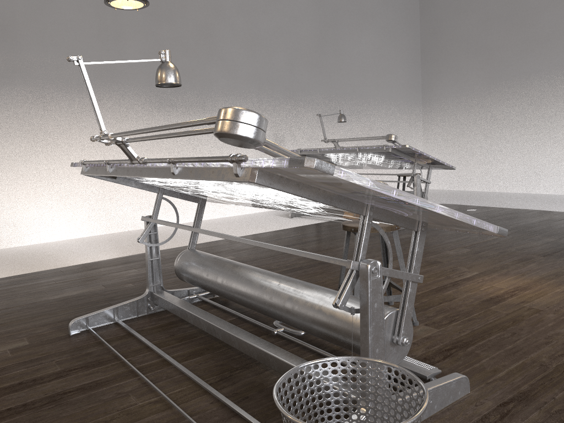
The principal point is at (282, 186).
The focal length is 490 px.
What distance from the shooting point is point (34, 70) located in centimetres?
544

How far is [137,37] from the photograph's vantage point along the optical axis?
614 cm

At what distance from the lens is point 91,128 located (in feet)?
19.1

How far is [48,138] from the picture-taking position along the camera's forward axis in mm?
5554

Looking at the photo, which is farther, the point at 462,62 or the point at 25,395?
the point at 462,62

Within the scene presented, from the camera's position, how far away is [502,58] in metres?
8.27

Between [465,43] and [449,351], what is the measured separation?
784 cm

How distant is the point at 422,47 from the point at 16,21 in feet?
23.3

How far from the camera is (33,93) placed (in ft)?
17.9

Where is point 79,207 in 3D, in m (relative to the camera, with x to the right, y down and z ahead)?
(-2.40, 0.25, 5.78)

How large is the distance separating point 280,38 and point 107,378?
628 cm

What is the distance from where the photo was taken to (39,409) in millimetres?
1833

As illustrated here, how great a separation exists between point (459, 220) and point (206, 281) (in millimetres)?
1491

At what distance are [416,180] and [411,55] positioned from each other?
15.7 ft

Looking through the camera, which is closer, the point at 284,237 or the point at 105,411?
the point at 105,411

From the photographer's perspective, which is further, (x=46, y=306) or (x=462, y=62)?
(x=462, y=62)

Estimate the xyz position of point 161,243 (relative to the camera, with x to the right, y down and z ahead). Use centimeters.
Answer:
(-70, 33, 284)

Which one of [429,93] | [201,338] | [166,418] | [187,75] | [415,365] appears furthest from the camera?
[429,93]

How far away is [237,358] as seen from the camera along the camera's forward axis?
2.20m

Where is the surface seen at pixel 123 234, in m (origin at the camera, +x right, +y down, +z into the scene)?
(-1.91, 0.58, 5.89)

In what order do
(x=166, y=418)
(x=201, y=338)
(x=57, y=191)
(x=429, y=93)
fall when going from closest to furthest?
1. (x=166, y=418)
2. (x=201, y=338)
3. (x=57, y=191)
4. (x=429, y=93)

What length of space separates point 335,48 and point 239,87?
6.82 feet

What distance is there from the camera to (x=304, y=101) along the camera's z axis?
25.6ft
